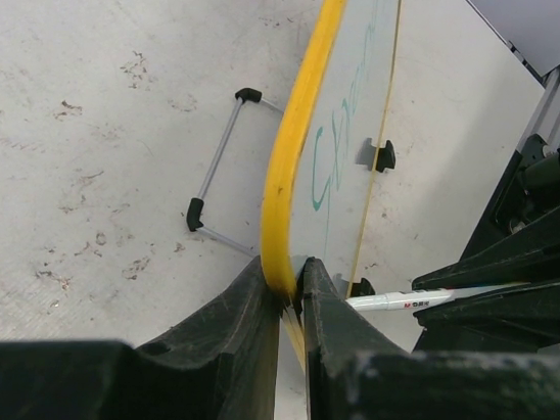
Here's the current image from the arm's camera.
**Question:** Which is nearer in depth, the point at x=387, y=273 or the point at x=118, y=302?
**Answer:** The point at x=118, y=302.

**Question:** need distance the point at x=118, y=302 to the point at x=499, y=168
A rough figure will do. Write numbers in words.
**Answer:** Forty-eight centimetres.

**Question:** I need the actual distance from the point at x=7, y=145 to the point at x=33, y=18, not the on-screen one. A rough figure will do. Write numbers in words.
**Answer:** Eleven centimetres.

**Question:** Find the real distance, not the image one, between the point at x=480, y=339 and the point at x=387, y=273. A rough figure will do. Write numbers in words.
**Answer:** Twelve centimetres.

**Question:** What distance separates the point at x=499, y=168 from the camera? A rough figure will do. Write numbers in words.
**Answer:** Fifty-six centimetres.

**Question:** Depth of the point at x=7, y=145 from the viewer? A rough figure will do. Write numbers in words.
**Answer:** Thirty-two centimetres.

**Question:** Which is the more faraway one, the point at x=393, y=98 or the point at x=33, y=18?
**Answer:** The point at x=393, y=98.

